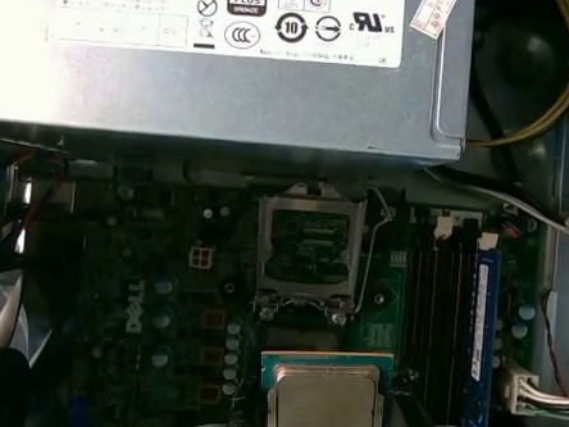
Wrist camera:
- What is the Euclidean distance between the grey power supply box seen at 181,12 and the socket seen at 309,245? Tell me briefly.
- The distance is about 15.6 centimeters.
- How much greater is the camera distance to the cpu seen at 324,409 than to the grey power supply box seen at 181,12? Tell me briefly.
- The cpu seen at 324,409 is 3.4 centimeters farther back.
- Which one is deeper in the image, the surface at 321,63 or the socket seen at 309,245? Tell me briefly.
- The socket seen at 309,245, by depth.
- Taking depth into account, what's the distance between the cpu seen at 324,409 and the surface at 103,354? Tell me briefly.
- approx 14.8 centimeters
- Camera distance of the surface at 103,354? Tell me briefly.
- 25.4 centimeters from the camera.
